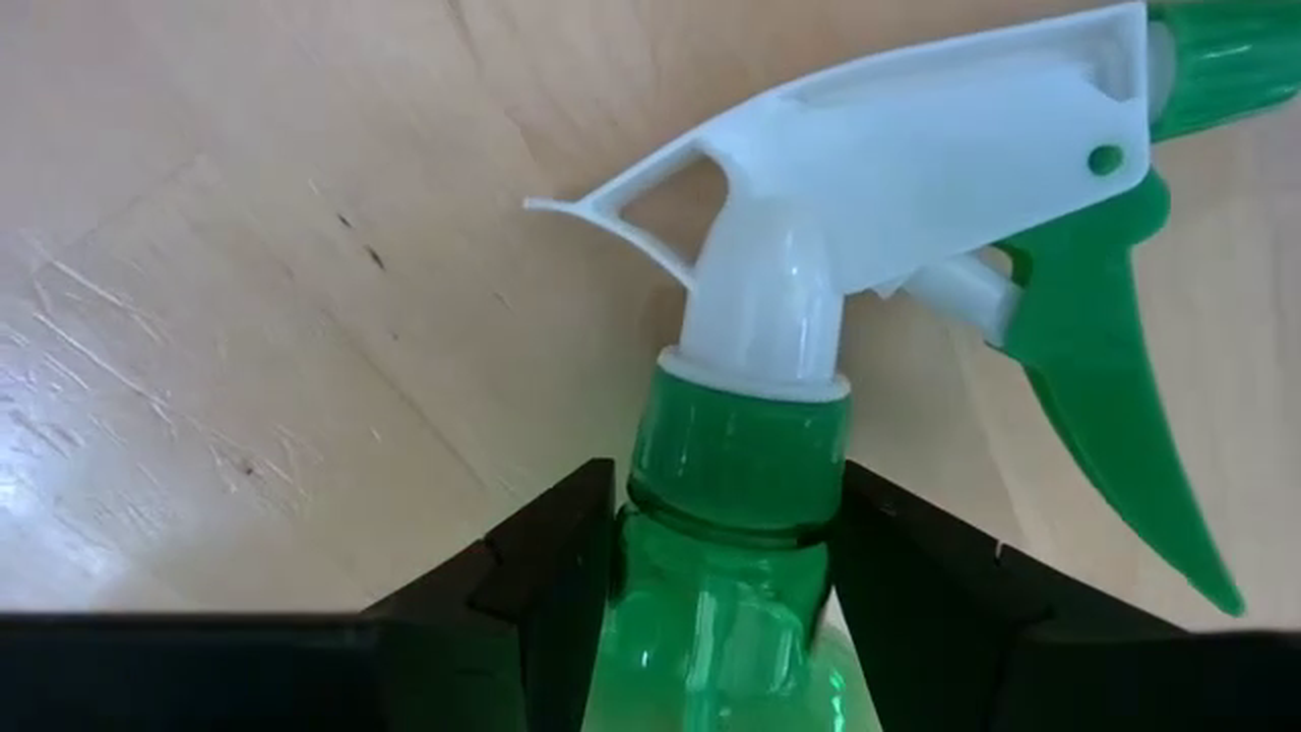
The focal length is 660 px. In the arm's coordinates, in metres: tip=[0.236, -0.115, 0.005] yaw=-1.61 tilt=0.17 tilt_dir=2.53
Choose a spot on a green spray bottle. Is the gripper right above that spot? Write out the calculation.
Green spray bottle: pixel (956, 145)
Going straight down, the gripper lands at: (716, 486)
Gap right in the picture ≈ 0.026 m
Gap up in the picture ≈ 0.056 m
Picture right, in the arm's axes = (cos(yaw), sin(yaw)) = (cos(-1.61), sin(-1.61)) = (-0.039, -0.999)
Picture up, in the arm's axes = (-sin(yaw), cos(yaw)) = (0.999, -0.039)
Move = gap right × picture right + gap up × picture up = 0.026 × (-0.039, -0.999) + 0.056 × (0.999, -0.039) = (0.055, -0.028) m
New position = tip + move = (0.236, -0.115) + (0.055, -0.028) = (0.291, -0.143) m
Distance to move = √(0.055² + (-0.028)²) = 0.062 m
Lined up (within 0.02 m)? 0.062 ≥ 0.02, so no
